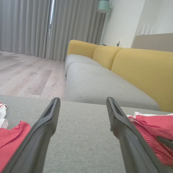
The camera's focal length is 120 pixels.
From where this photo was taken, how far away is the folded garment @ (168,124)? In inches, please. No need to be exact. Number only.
11
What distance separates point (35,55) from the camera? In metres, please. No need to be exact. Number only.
3.42
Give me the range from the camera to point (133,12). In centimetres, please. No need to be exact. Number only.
196
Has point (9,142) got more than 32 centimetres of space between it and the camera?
No.
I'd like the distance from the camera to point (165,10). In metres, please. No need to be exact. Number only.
1.67
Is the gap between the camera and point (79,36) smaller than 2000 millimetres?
No.
